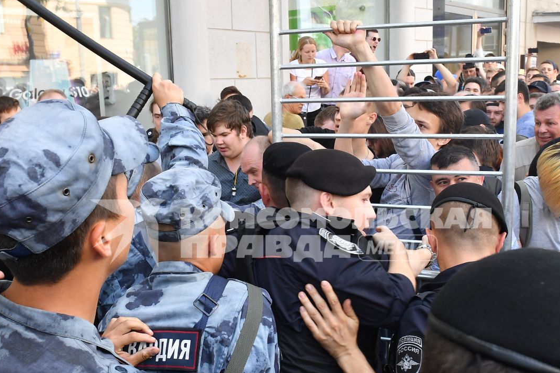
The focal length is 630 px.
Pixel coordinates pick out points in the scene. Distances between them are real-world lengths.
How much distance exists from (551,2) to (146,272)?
1738cm

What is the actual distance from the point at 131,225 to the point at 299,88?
4462 mm

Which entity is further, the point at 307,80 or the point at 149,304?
the point at 307,80

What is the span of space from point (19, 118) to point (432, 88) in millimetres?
5418

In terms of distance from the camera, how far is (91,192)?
123cm

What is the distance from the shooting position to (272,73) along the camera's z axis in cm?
358

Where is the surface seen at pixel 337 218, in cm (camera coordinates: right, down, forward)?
(21, 12, 235)

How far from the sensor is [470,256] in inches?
87.2

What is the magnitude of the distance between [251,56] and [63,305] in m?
5.73

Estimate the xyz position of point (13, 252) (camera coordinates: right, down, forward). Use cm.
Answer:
(-51, 13, 121)

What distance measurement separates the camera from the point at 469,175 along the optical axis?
3114mm

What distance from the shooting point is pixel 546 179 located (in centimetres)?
304

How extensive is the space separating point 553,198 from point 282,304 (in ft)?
5.17

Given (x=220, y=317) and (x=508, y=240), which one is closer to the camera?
(x=220, y=317)

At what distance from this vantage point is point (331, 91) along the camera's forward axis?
22.5ft

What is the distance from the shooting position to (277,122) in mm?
3589

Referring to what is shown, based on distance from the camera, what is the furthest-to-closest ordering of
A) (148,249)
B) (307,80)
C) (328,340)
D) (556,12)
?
(556,12)
(307,80)
(148,249)
(328,340)

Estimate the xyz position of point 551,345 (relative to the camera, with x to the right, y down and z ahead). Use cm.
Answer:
(34, 20, 76)

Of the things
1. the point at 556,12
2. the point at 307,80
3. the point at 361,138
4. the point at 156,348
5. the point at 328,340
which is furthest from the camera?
the point at 556,12

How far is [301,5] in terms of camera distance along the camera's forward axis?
863 centimetres

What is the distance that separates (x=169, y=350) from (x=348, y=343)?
0.64 metres

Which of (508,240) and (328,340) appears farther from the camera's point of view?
(508,240)

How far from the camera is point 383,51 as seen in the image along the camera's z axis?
9602mm
